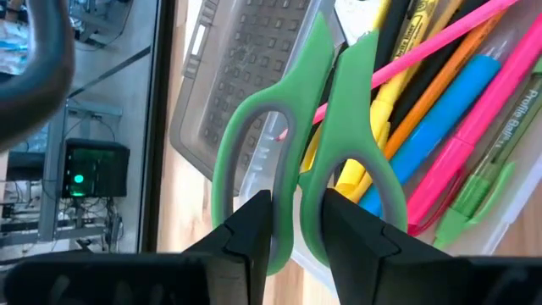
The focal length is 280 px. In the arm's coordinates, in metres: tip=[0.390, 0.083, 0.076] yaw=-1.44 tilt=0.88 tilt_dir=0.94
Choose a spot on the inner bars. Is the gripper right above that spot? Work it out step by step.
Inner bars: pixel (284, 191)
Where the gripper would land: (298, 202)
Error right in the picture ~ 0.002 m
Error up in the picture ~ 0.004 m
Picture right, in the arm's axes = (cos(yaw), sin(yaw)) = (cos(-1.44), sin(-1.44)) = (0.130, -0.991)
Picture up, in the arm's axes = (-sin(yaw), cos(yaw)) = (0.991, 0.130)
Move = error right * picture right + error up * picture up = 0.002 * (0.130, -0.991) + 0.004 * (0.991, 0.130) = (0.004, -0.001) m
Goal = tip + move = (0.390, 0.083) + (0.004, -0.001) = (0.394, 0.082) m
Distance to move = sqrt(0.004**2 + (-0.001)**2) = 0.004 m
Lined up (within 0.02 m)? 0.004 < 0.02, so yes
